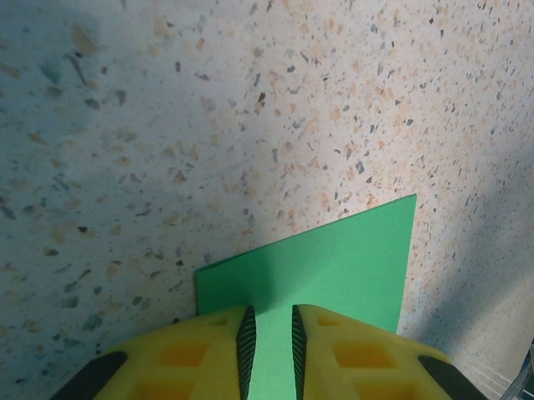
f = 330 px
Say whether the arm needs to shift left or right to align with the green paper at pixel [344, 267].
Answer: Right.
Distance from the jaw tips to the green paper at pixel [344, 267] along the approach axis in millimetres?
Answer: 25 mm.
